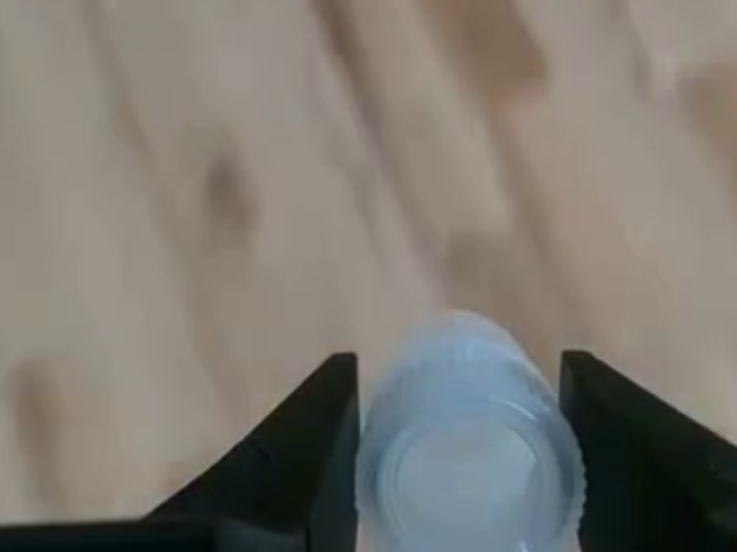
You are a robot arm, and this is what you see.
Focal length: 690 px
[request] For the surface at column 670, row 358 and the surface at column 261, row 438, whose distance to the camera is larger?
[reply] The surface at column 670, row 358.
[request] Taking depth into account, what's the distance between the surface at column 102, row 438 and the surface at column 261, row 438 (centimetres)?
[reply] 23.0 cm.
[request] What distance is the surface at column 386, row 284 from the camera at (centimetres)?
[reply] 28.3 cm.
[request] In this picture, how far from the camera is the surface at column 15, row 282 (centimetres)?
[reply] 29.5 cm.
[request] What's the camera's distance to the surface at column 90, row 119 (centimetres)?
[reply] 30.7 cm.
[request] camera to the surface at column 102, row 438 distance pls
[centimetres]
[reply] 28.0 cm.
